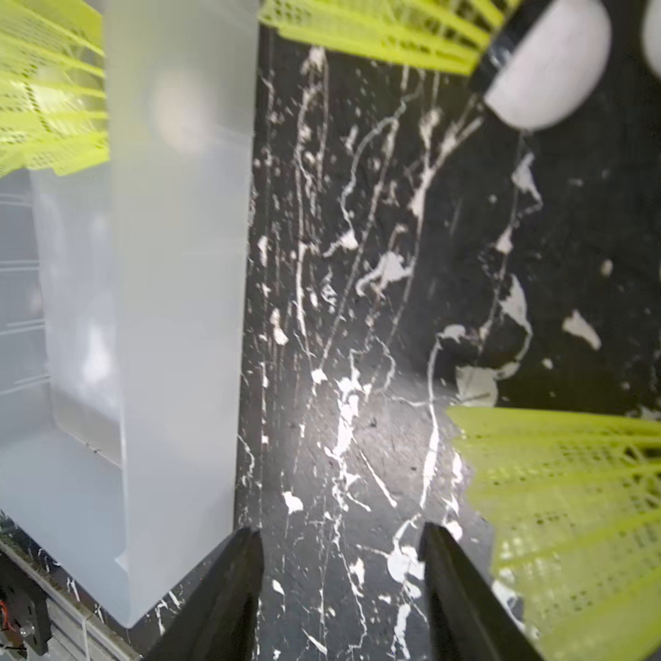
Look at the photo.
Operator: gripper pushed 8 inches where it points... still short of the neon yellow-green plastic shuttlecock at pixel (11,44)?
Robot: No
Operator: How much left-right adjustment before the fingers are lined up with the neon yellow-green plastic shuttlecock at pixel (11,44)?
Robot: Left 4 inches
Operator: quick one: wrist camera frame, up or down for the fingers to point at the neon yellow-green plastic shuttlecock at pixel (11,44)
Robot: Up
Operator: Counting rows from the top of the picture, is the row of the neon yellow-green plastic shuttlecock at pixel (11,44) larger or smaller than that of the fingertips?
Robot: Smaller
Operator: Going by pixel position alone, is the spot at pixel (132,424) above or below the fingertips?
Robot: Above
